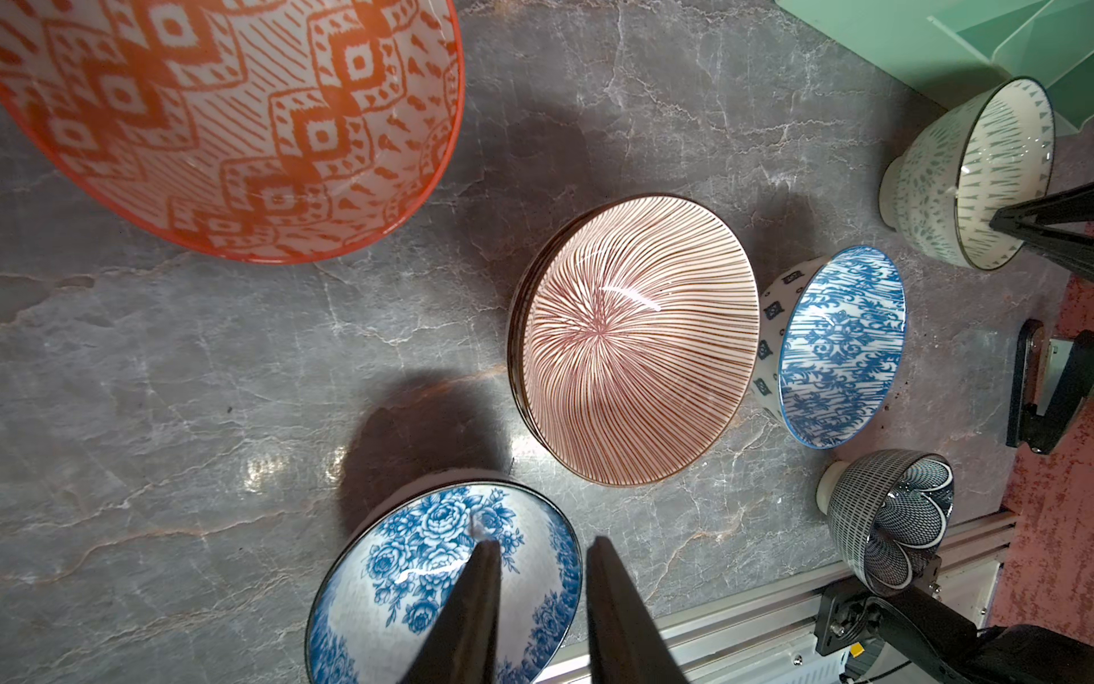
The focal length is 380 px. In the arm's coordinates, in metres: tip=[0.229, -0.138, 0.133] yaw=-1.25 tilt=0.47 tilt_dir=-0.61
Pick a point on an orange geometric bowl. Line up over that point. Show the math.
Orange geometric bowl: pixel (256, 124)
Going straight down, the gripper lands at: (455, 397)
Error right in the image ≈ -0.072 m
Error up in the image ≈ 0.117 m
Image right, in the arm's axes = (cos(yaw), sin(yaw)) = (cos(-1.25), sin(-1.25)) = (0.315, -0.949)
Image up, in the arm's axes = (-sin(yaw), cos(yaw)) = (0.949, 0.315)
Move = error right × image right + error up × image up = -0.072 × (0.315, -0.949) + 0.117 × (0.949, 0.315) = (0.088, 0.105) m
New position = tip + move = (0.229, -0.138) + (0.088, 0.105) = (0.317, -0.033) m
Distance to move = √(0.088² + 0.105²) = 0.137 m
Lined up before the move (within 0.02 m)? 0.137 ≥ 0.02, so no
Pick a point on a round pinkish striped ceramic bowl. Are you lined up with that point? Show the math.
Round pinkish striped ceramic bowl: pixel (636, 307)
Going straight down, the gripper lands at: (455, 397)
Error right in the image ≈ 0.092 m
Error up in the image ≈ 0.044 m
Image right, in the arm's axes = (cos(yaw), sin(yaw)) = (cos(-1.25), sin(-1.25)) = (0.315, -0.949)
Image up, in the arm's axes = (-sin(yaw), cos(yaw)) = (0.949, 0.315)
Move = error right × image right + error up × image up = 0.092 × (0.315, -0.949) + 0.044 × (0.949, 0.315) = (0.071, -0.073) m
New position = tip + move = (0.229, -0.138) + (0.071, -0.073) = (0.300, -0.211) m
Distance to move = √(0.071² + (-0.073)²) = 0.102 m
Lined up (within 0.02 m)? 0.102 ≥ 0.02, so no
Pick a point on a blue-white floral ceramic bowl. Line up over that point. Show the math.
Blue-white floral ceramic bowl: pixel (385, 590)
Going straight down, the gripper lands at: (455, 397)
Error right in the image ≈ -0.041 m
Error up in the image ≈ -0.085 m
Image right, in the arm's axes = (cos(yaw), sin(yaw)) = (cos(-1.25), sin(-1.25)) = (0.315, -0.949)
Image up, in the arm's axes = (-sin(yaw), cos(yaw)) = (0.949, 0.315)
Move = error right × image right + error up × image up = -0.041 × (0.315, -0.949) + (-0.085) × (0.949, 0.315) = (-0.094, 0.012) m
New position = tip + move = (0.229, -0.138) + (-0.094, 0.012) = (0.135, -0.126) m
Distance to move = √((-0.094)² + 0.012²) = 0.095 m
Lined up before the move (within 0.02 m)? 0.095 ≥ 0.02, so no
